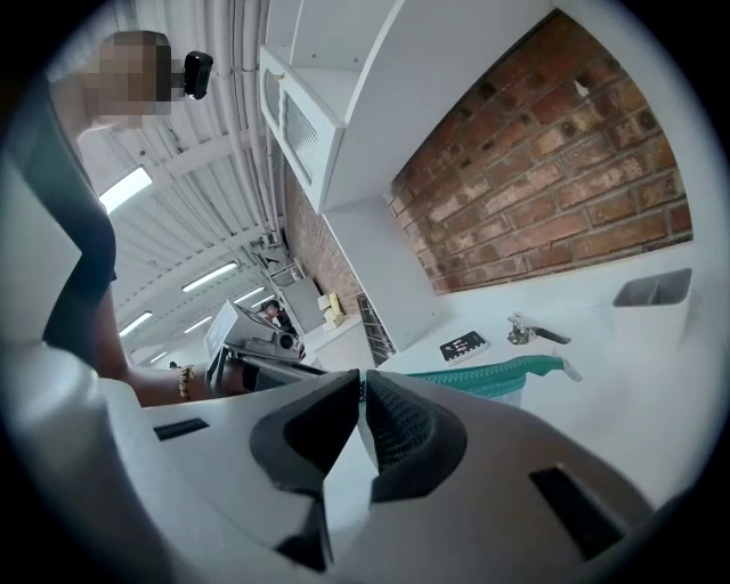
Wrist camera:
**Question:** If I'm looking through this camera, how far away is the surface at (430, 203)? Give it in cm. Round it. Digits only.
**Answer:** 52

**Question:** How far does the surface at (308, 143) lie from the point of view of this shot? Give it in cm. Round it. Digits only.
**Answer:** 35

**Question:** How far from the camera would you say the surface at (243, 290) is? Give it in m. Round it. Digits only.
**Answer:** 3.67

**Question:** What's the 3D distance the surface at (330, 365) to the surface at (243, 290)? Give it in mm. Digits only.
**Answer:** 3612

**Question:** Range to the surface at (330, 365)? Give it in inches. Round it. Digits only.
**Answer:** 50

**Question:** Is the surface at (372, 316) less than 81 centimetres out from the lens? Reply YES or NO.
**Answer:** NO

